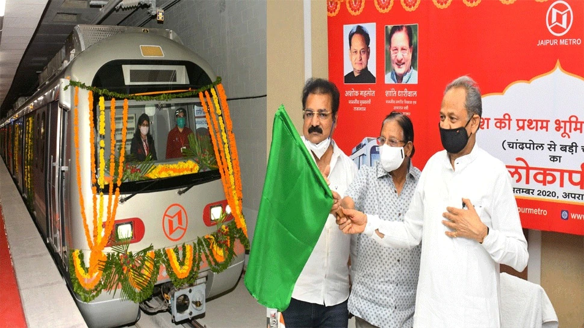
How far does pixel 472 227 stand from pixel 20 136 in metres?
10.3

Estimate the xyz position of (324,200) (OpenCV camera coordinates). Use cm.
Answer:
(15, 17, 245)

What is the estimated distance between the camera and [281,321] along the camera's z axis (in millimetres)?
3105

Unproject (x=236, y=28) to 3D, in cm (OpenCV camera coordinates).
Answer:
(-80, -196, 740)

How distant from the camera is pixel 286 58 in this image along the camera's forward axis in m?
4.14

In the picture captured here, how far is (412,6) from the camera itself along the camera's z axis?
10.8 feet

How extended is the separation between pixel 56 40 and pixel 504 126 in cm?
1273

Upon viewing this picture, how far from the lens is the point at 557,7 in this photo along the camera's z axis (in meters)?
2.65

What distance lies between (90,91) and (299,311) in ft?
9.47

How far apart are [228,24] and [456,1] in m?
5.08

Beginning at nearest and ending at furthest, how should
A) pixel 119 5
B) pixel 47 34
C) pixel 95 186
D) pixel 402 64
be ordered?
1. pixel 402 64
2. pixel 95 186
3. pixel 119 5
4. pixel 47 34

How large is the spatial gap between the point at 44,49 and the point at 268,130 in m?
12.5

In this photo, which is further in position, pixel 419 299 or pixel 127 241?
pixel 127 241

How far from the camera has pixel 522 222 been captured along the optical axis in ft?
9.43

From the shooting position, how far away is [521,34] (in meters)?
2.79

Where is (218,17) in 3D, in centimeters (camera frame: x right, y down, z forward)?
(-112, -226, 788)

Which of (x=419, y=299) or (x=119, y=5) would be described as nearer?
(x=419, y=299)

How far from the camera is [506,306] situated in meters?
2.77

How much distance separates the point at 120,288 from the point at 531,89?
358 cm

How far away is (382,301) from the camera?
8.11 ft

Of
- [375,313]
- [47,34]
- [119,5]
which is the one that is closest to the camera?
[375,313]

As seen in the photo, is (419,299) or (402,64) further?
(402,64)

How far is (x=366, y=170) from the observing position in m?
2.62
